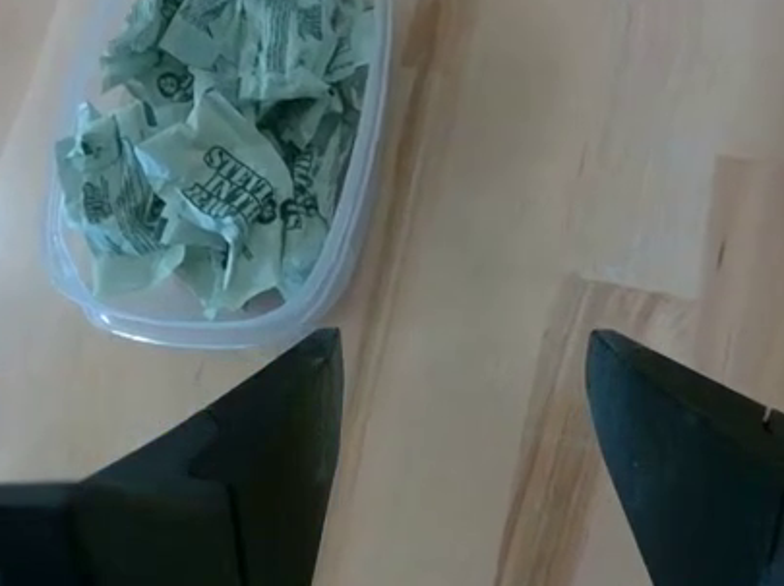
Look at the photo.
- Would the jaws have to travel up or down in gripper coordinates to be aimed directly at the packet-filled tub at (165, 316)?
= down
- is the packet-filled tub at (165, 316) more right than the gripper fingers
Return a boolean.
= false
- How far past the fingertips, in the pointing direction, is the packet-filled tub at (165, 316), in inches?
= 2.6
